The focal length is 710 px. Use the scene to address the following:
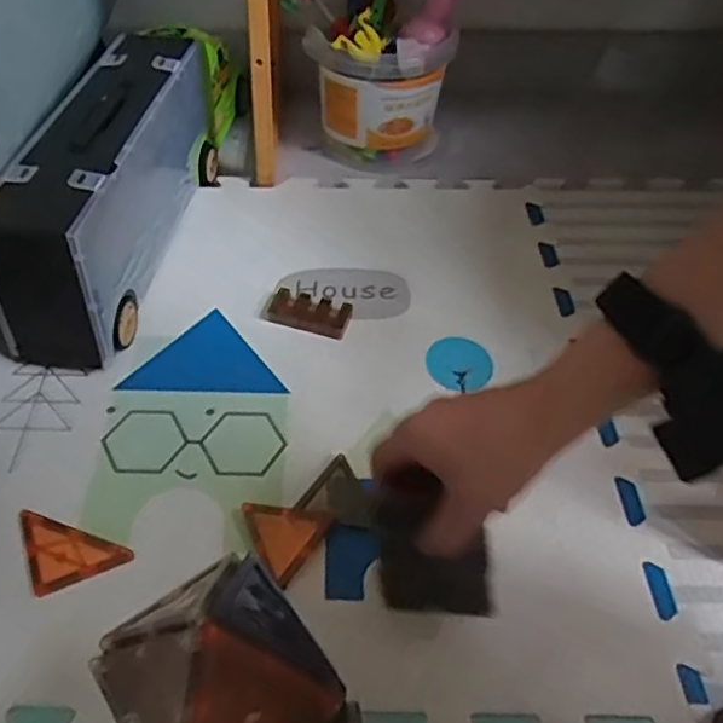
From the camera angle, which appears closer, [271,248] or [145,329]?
[145,329]

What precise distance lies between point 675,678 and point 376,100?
613 mm

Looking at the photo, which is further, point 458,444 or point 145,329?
point 145,329

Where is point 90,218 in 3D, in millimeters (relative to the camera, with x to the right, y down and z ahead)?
(-209, -110, 530)

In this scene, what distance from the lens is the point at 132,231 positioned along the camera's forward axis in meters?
0.62

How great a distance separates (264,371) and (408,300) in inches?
6.53

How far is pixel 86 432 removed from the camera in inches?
23.06

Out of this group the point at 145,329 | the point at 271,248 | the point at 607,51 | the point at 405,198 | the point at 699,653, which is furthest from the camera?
the point at 607,51

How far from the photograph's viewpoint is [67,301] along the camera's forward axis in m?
0.56

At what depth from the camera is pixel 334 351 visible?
2.174 ft

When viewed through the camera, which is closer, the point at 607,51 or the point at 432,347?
the point at 432,347

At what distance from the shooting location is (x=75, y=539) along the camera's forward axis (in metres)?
0.52

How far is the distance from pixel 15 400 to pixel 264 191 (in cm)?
36.2

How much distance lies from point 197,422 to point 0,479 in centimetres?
16.0

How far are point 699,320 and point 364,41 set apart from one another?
55.7 cm

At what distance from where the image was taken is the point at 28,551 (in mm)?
514

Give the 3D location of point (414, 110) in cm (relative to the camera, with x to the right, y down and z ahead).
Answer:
(6.1, -29.6, 82.9)

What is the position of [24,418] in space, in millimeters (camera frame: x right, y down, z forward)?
(-285, 48, 590)

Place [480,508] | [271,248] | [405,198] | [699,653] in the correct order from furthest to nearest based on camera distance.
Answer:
1. [405,198]
2. [271,248]
3. [699,653]
4. [480,508]

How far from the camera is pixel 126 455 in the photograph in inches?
22.65

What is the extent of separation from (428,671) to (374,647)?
0.123ft

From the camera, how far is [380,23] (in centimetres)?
83.1

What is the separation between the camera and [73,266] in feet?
1.73
